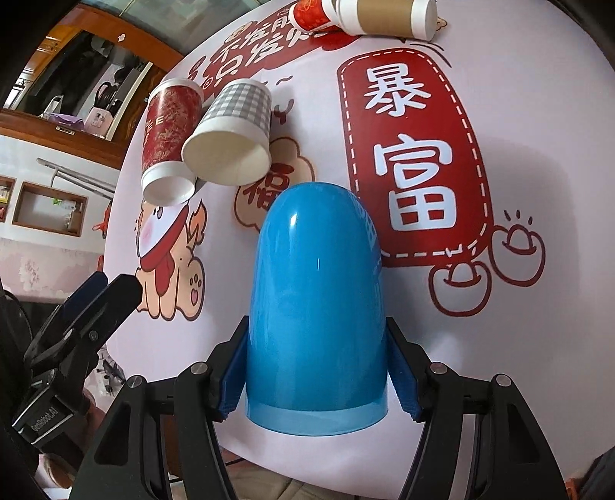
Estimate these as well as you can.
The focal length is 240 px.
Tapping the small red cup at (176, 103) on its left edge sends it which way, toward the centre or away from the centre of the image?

toward the centre

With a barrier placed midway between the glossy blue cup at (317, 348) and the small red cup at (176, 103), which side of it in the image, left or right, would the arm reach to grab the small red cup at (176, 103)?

left

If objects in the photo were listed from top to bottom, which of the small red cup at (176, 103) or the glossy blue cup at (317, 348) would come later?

the glossy blue cup

